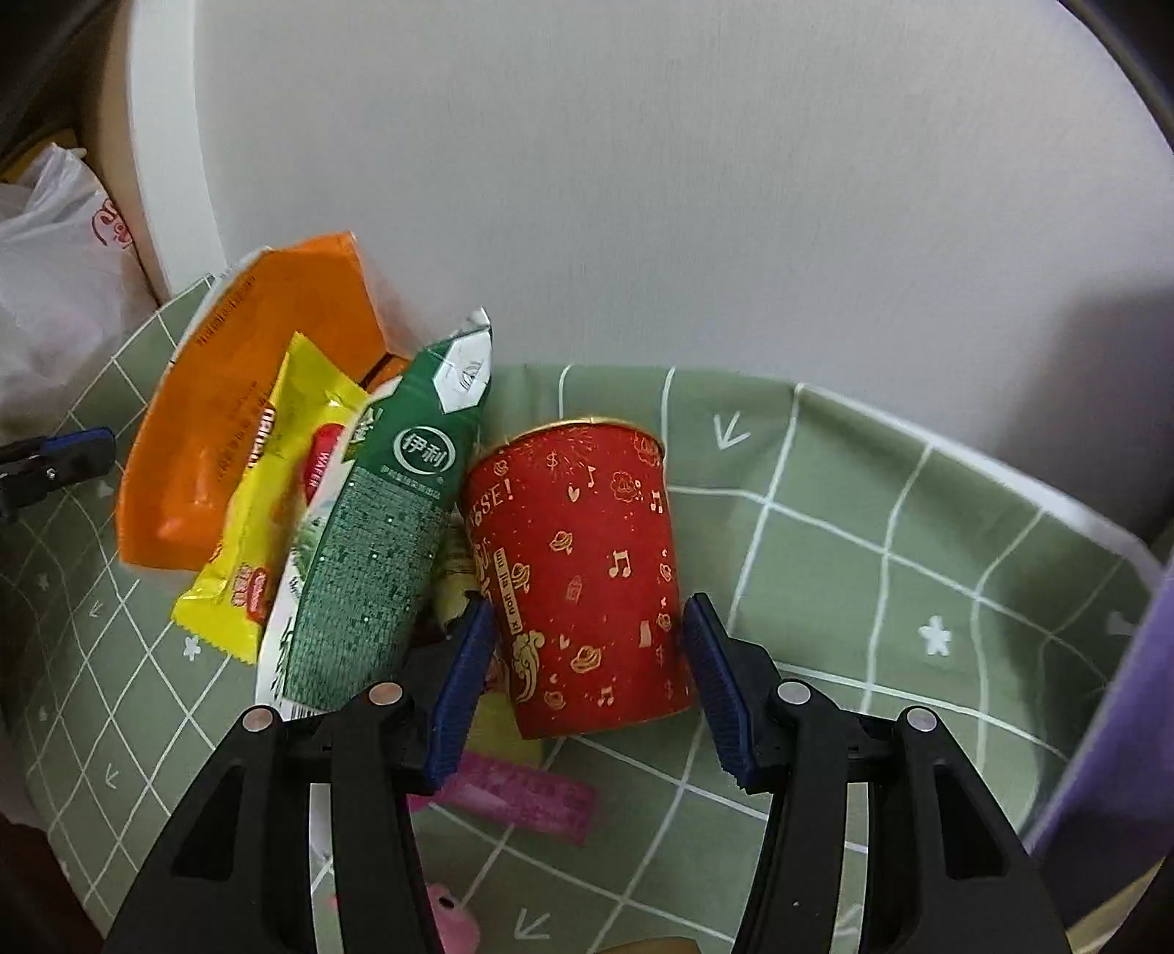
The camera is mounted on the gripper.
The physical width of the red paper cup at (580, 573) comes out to 5 cm.
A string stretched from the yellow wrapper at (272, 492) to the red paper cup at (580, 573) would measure 11 cm.
